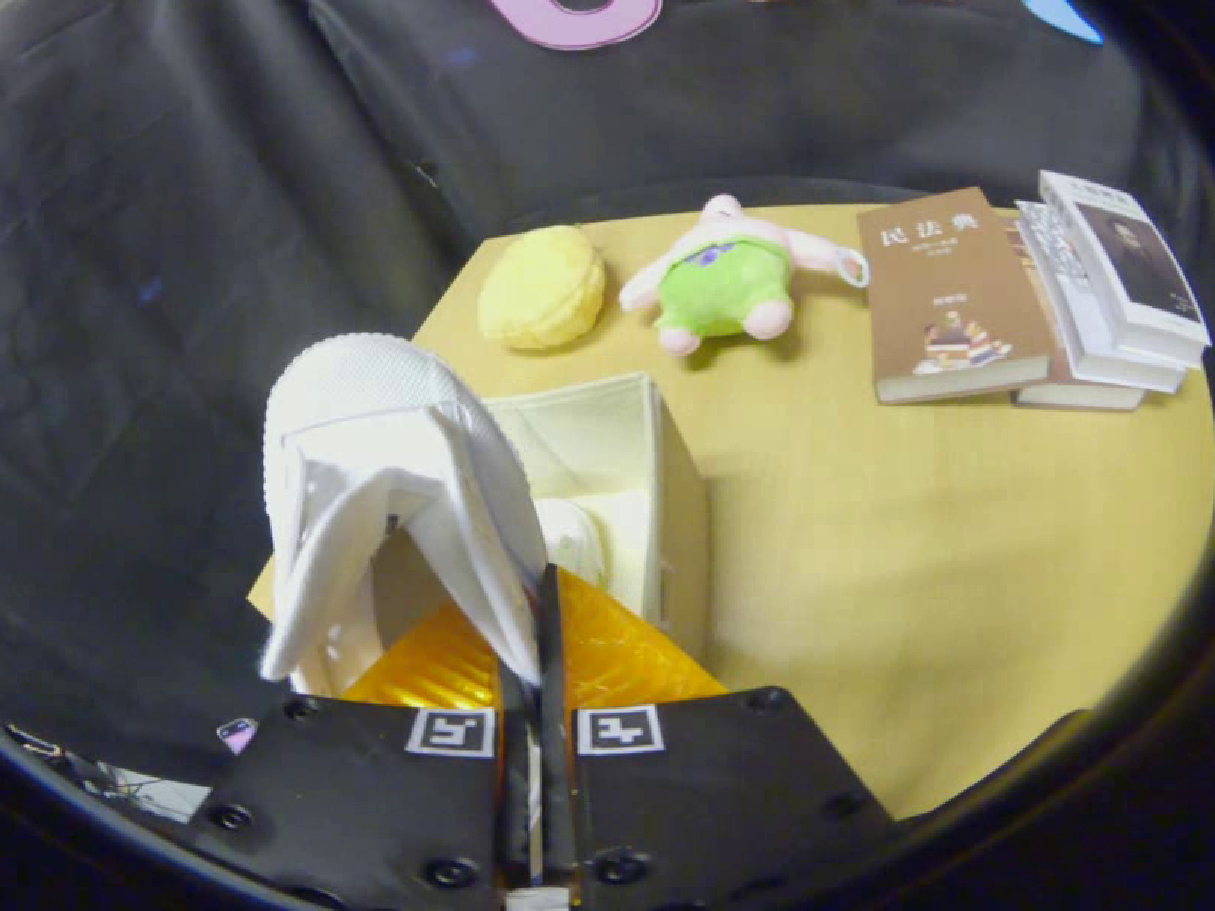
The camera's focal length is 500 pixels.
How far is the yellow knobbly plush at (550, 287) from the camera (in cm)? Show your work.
Physical size ≈ 14.0 cm
Endpoints: (483, 287), (602, 287)
Apparent size = 602 - 483 = 119 px
Depth = focal length * physical size / apparent size = 500 * 14.0 / 119 = 58.8 cm
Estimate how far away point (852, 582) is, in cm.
27.7
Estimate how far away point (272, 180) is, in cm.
70.3
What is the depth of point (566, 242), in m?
0.584
